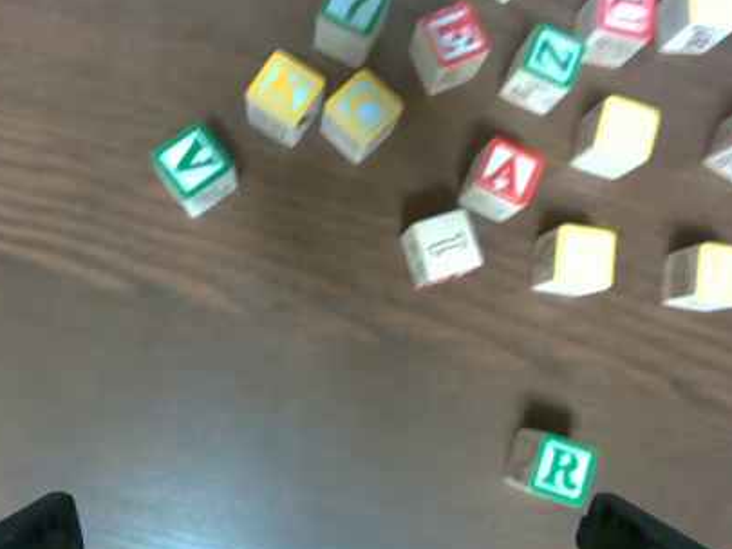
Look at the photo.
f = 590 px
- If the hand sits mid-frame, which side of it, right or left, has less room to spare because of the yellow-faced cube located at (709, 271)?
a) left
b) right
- b
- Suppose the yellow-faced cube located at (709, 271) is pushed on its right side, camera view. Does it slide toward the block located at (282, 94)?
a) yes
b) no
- a
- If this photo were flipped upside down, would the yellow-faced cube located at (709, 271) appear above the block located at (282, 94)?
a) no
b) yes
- b
